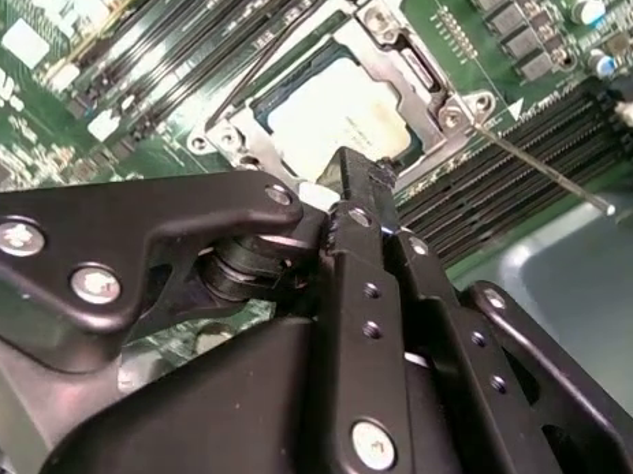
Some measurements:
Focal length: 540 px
**Question:** distance camera the cpu cover located at <408, 37>
Tell me briefly.
**Answer:** Roughly 0.183 metres from the viewpoint.

**Question:** What's the z-distance of the spot at <254, 97> from the camera? Answer in a sentence.
**Answer:** I'd estimate 0.195 metres.

**Question:** Estimate the camera's range to the spot at <528, 398>. Answer in a sentence.
**Answer:** I'd estimate 0.105 metres.

